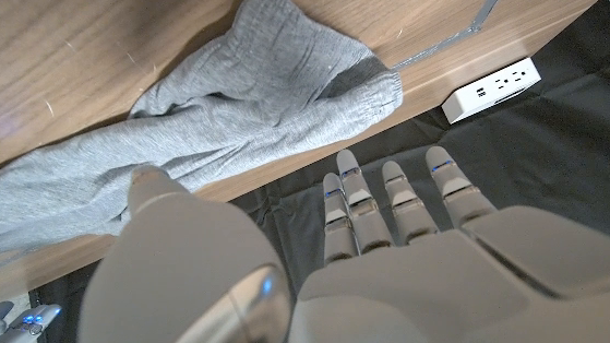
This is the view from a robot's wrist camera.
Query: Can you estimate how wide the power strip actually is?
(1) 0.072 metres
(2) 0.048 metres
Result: (2) 0.048 metres
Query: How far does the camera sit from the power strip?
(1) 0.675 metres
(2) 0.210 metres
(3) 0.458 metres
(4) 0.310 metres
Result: (3) 0.458 metres
